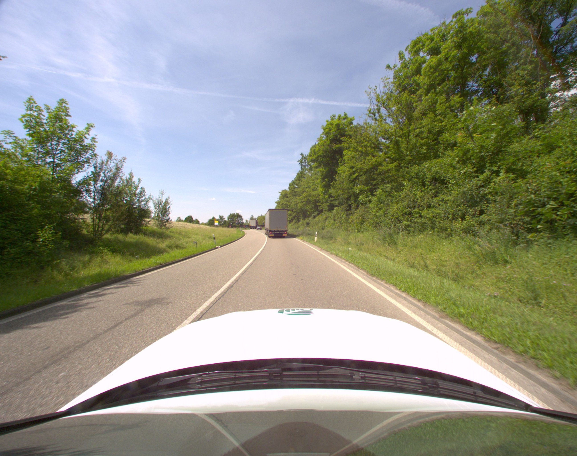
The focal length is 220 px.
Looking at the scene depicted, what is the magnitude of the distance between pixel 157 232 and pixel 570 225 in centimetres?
2135

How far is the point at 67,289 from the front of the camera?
535 centimetres

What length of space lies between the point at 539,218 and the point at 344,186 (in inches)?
746

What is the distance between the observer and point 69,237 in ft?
33.1

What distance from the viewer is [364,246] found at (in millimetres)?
12311

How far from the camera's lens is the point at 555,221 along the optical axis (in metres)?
4.68

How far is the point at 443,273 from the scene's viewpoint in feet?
19.9

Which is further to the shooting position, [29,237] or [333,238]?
[333,238]

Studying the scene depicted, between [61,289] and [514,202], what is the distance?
39.4 ft

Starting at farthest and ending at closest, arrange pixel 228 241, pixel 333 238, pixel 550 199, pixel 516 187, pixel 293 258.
pixel 228 241
pixel 333 238
pixel 293 258
pixel 516 187
pixel 550 199

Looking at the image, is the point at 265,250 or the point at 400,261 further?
the point at 265,250

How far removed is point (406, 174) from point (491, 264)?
27.2 feet

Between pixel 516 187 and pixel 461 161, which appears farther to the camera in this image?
pixel 461 161

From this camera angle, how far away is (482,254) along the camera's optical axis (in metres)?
5.78

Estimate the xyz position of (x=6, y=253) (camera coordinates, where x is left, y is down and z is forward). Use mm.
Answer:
(10017, 941, 7547)

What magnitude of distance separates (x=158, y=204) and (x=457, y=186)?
72.7 ft

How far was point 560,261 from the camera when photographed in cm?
443

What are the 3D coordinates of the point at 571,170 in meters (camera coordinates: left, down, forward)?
(-6.11, -1.22, 4.73)

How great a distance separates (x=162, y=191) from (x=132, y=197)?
436cm

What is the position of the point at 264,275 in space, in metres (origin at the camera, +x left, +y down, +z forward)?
(0.88, 1.52, 6.86)

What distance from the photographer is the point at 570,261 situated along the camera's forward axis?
4.23 m

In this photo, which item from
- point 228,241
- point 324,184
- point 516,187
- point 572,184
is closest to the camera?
point 572,184

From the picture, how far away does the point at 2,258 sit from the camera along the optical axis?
23.6 feet
